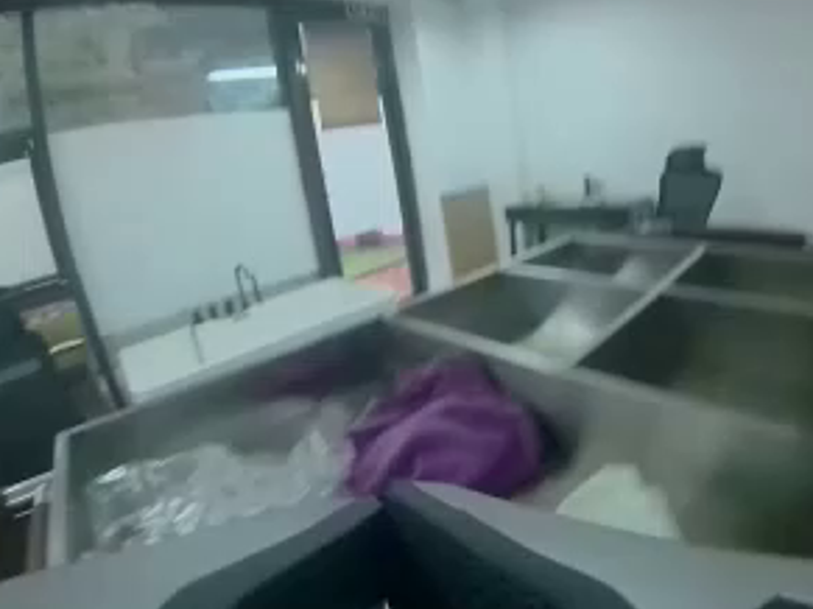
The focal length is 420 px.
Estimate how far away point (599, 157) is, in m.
2.814
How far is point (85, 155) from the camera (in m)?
1.805
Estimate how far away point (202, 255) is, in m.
2.259
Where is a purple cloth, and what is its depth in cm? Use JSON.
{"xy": [448, 426], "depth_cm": 29.2}
